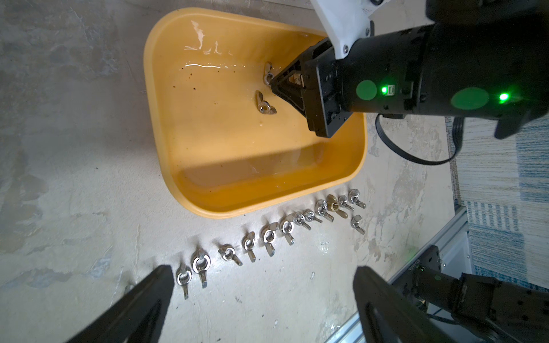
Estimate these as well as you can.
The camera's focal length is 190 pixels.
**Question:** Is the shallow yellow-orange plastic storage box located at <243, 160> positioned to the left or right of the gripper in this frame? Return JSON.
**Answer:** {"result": "left"}

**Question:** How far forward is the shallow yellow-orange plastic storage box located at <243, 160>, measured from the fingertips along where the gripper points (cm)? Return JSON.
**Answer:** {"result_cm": 15.4}

